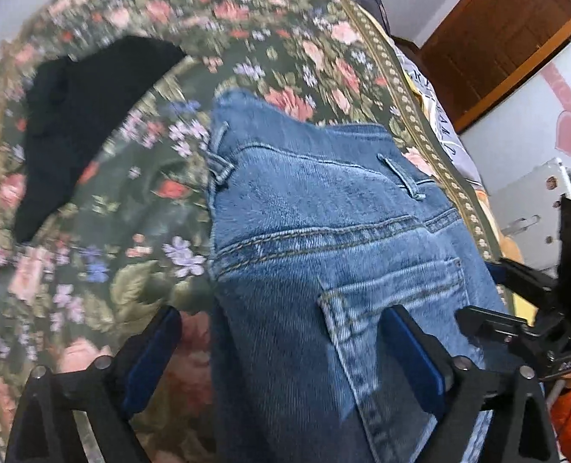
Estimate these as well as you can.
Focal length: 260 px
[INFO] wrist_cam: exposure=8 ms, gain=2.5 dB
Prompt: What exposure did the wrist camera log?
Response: 8 ms

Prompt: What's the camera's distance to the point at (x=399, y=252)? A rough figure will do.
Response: 0.12 meters

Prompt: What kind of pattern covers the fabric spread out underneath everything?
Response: Floral

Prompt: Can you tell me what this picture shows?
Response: A folded piece of blue denim clothing lies on a flowery bedspread, with black gripper parts reaching in from the edges.

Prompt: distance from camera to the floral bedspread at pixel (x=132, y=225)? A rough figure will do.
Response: 0.15 meters

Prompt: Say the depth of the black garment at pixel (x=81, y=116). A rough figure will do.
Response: 0.17 meters

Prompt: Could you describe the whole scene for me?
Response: A folded blue denim garment with belt loops and a stitched pocket rests on a dark green bedspread covered in flowers. A piece of black cloth lies at the upper left, and black mechanical parts come in from the bottom and right. Something brown and wooden is visible in the top right corner.

